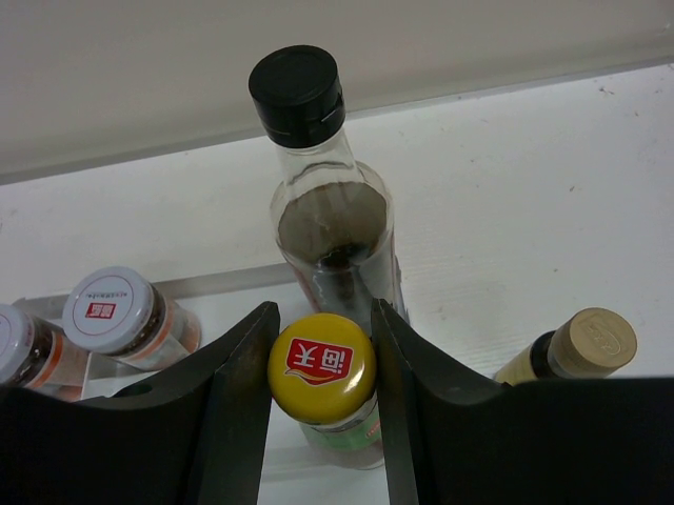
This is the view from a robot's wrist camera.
true width of the yellow cap at (321, 368): 3 cm.
distance between the yellow cap at (321, 368) and the small yellow bottle at (593, 344): 13 cm.
camera range to the yellow cap at (321, 368): 11 cm.
